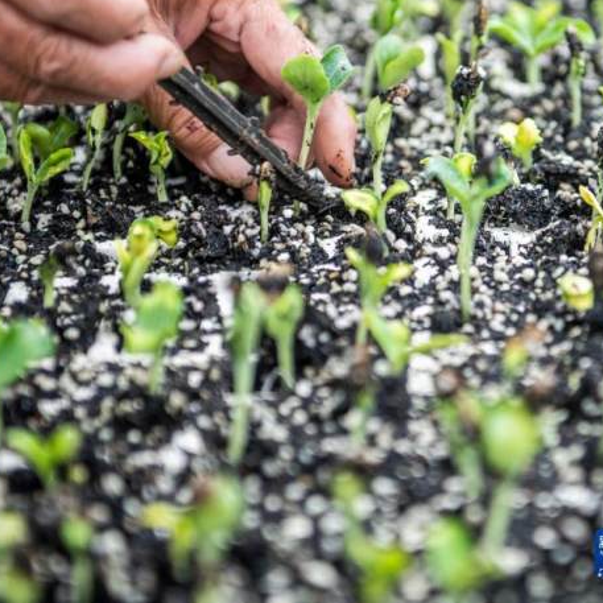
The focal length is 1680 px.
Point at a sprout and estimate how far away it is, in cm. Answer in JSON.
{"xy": [244, 363], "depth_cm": 47.0}
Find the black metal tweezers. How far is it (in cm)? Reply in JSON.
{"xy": [217, 107], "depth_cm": 52.4}
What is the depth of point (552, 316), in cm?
52.0
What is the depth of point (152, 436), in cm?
47.6
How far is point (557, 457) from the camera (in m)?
0.471
